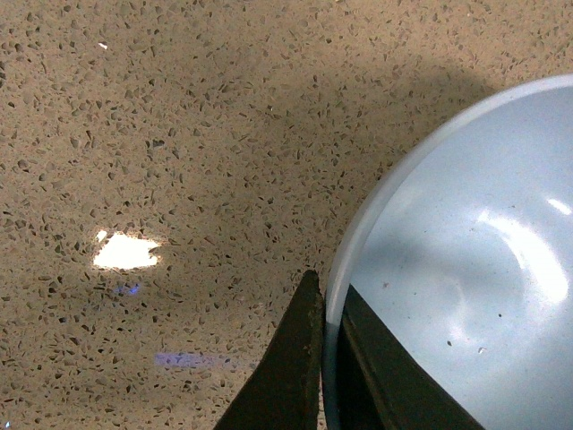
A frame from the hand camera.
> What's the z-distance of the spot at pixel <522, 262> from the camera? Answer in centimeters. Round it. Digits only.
14
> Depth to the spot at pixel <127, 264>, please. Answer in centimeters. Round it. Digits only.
12
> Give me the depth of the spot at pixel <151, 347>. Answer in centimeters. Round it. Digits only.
13
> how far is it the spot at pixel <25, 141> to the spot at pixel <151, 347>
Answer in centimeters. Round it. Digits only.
8
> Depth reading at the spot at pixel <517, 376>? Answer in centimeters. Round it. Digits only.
13
